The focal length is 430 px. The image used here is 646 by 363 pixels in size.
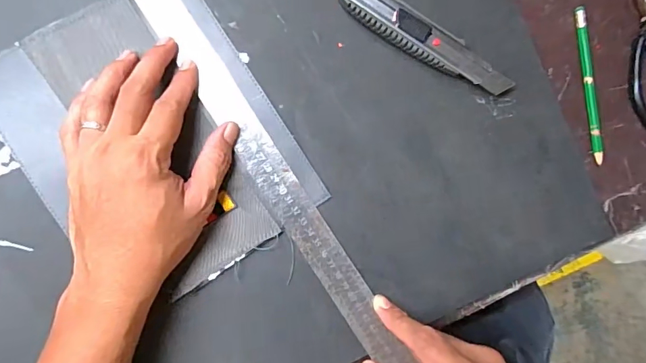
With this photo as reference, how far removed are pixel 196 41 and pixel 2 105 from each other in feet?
0.473

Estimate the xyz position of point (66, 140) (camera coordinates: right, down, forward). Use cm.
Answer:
(-17.3, -2.9, 29.5)

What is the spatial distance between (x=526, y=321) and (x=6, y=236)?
1.674 ft

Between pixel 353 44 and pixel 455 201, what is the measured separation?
154 mm

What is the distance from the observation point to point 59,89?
31.8 cm

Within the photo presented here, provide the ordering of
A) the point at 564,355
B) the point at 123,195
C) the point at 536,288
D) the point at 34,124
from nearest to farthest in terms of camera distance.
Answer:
the point at 123,195 < the point at 34,124 < the point at 536,288 < the point at 564,355

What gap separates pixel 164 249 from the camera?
0.942ft

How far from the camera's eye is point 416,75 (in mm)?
340

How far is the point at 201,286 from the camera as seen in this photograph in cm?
32.5

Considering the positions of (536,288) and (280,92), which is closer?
(280,92)

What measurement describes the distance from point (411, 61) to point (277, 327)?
0.233 meters

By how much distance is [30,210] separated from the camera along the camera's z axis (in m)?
0.322

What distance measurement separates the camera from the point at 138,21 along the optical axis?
0.323 meters

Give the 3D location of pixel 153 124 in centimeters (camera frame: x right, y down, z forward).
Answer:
(-11.2, -3.8, 28.5)

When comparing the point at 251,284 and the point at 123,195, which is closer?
the point at 123,195

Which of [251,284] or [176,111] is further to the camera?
[251,284]

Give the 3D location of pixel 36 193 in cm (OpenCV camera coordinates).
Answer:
(-20.8, 0.8, 32.1)

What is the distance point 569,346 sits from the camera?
1232 mm

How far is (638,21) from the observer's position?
0.360 m

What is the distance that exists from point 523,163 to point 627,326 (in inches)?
45.87

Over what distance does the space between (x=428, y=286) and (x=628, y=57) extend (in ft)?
0.893

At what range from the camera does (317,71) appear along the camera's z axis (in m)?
0.336

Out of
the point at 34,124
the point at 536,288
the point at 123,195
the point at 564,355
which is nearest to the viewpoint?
the point at 123,195
